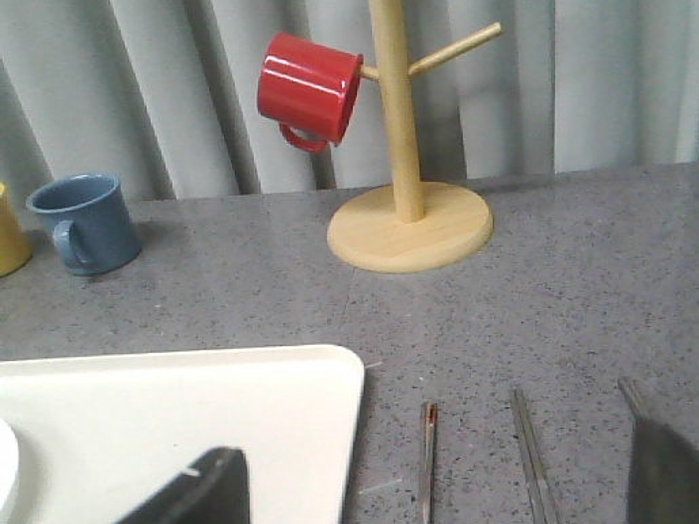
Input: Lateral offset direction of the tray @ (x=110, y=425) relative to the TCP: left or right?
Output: That's left.
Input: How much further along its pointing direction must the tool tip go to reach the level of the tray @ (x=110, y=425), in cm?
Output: 27.3cm or so.
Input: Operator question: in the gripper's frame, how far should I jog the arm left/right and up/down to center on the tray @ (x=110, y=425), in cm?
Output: Move the gripper 20.7cm to the left and 14.8cm down.
